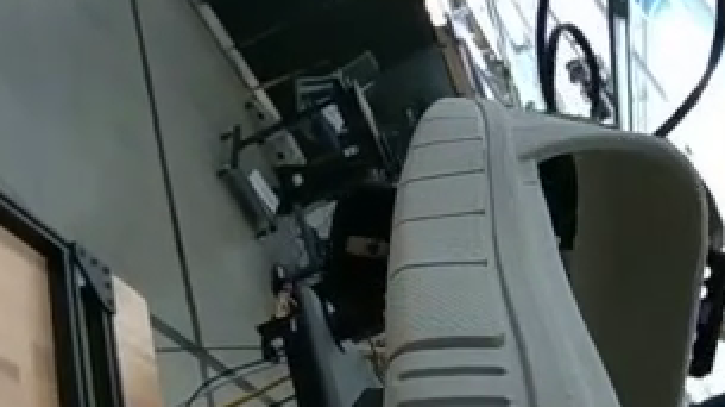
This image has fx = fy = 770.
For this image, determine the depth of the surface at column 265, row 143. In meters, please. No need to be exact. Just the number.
5.14
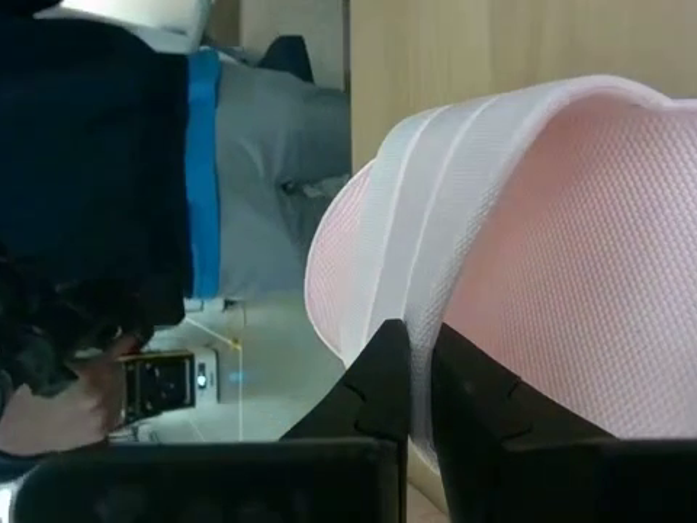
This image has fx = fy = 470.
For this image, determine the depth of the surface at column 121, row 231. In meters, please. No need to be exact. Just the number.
0.70
